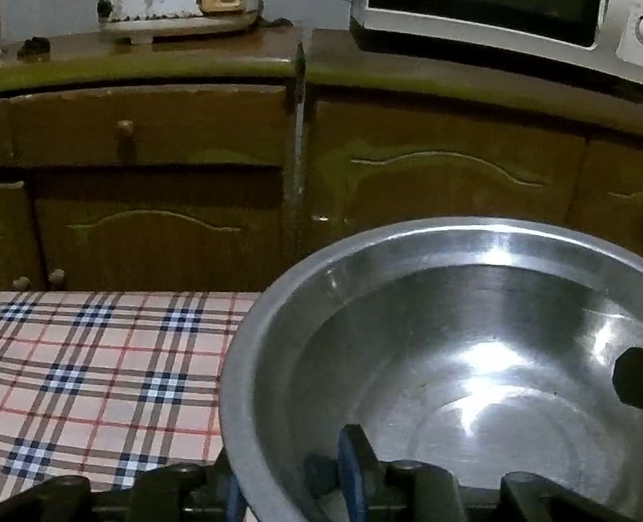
Relative to the camera, point 459,405 sits at a depth of 19 centimetres.
For point 212,277 versus point 555,305, the deeper object is point 212,277.
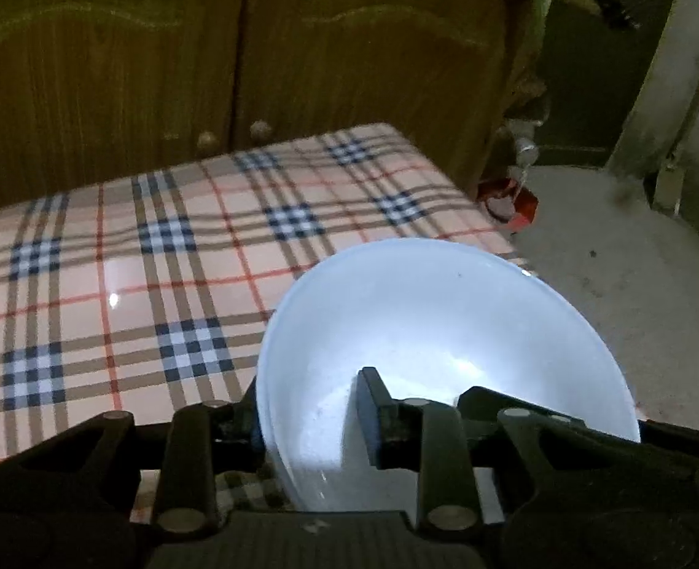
Relative to the camera, point 580,125 sits at a depth of 163 centimetres.
For point 54,316 versus point 653,136, the deeper object is point 653,136.
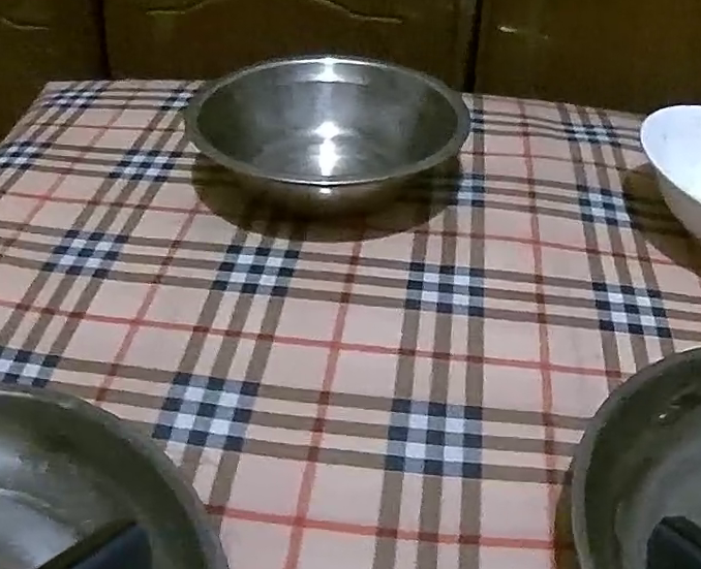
Relative to the camera, point 473,404 sits at a depth of 35 centimetres.
For point 381,283 versus point 517,178, the deeper object is point 517,178.
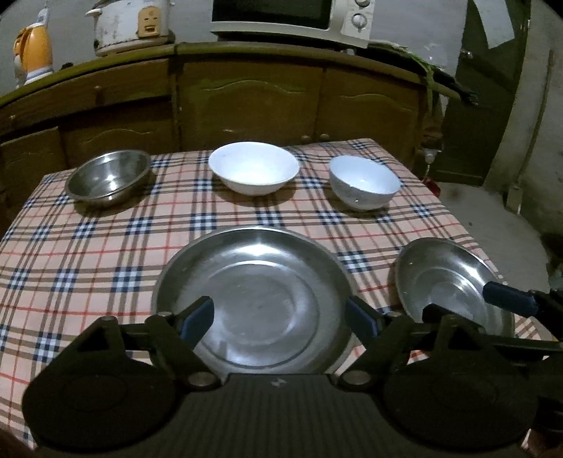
Relative to the camera, point 264,256 sits at a depth of 34 centimetres.
For point 466,89 versus point 236,66, the deeper object is point 466,89.
